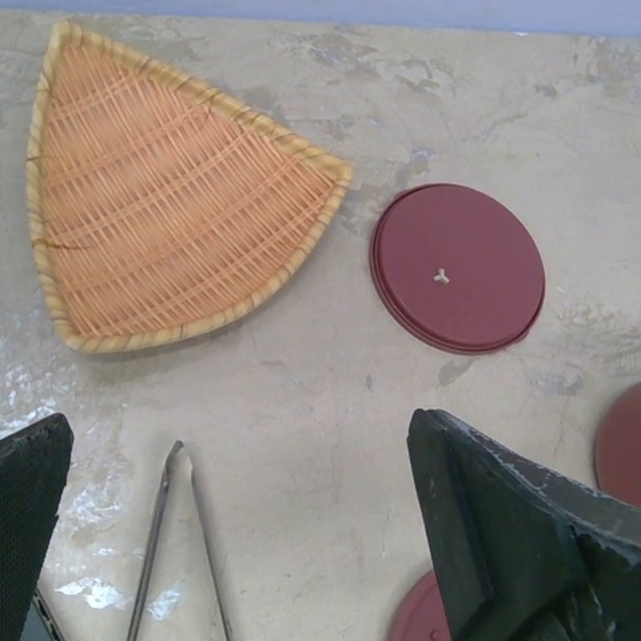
- To line up with the woven fan-shaped tray located at [186, 196], should the gripper sidestep left or right?
= left
- Is the lid located at [457, 273] more than 69cm from the gripper's fingertips in a straight line? Answer yes or no.
= No.
